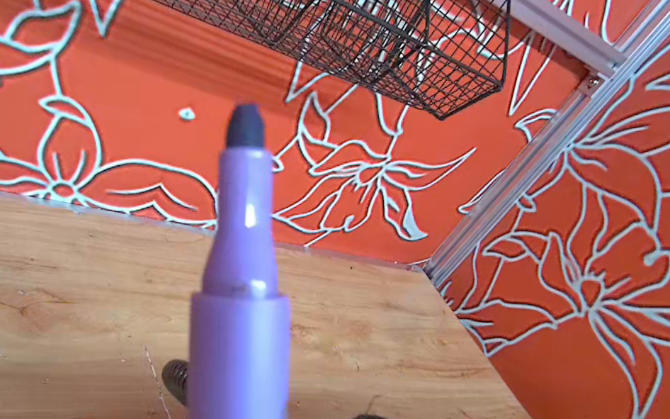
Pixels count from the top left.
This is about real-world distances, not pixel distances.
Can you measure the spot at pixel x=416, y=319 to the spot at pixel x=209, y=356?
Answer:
74.2 centimeters
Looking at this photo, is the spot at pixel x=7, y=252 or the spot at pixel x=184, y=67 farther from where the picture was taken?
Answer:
the spot at pixel x=184, y=67
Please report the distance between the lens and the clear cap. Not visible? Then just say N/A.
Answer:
N/A
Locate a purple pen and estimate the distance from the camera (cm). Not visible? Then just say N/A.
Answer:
x=239, y=417, 6.0 centimeters
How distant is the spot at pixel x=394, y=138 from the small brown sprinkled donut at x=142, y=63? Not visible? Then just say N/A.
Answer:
N/A
